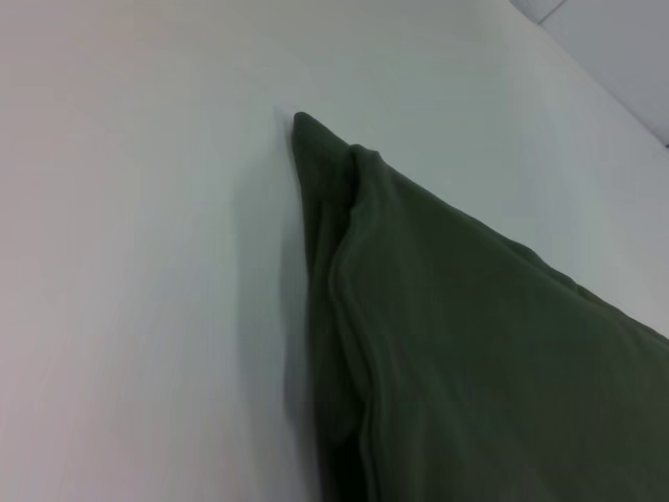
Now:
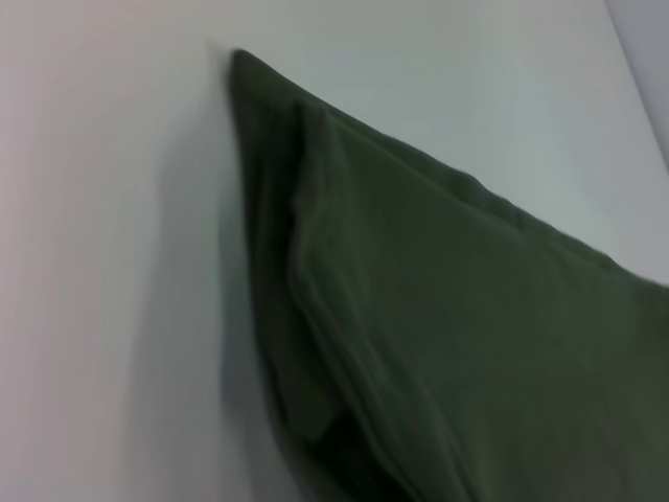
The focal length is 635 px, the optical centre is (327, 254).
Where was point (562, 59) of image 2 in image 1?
[662, 244]
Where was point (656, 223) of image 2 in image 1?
out of view
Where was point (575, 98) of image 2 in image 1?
out of view
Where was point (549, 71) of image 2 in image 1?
[651, 257]
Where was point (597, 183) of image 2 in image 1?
out of view
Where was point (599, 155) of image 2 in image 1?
out of view
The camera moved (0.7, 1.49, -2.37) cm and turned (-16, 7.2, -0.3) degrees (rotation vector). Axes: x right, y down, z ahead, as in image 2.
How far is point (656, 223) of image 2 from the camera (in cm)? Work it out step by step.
Same point in image 1: out of view, so can't triangulate
Depth by eye ≈ 76.3 cm
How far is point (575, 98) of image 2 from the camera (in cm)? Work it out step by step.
Same point in image 1: out of view, so can't triangulate
Depth by eye ≈ 69.3 cm
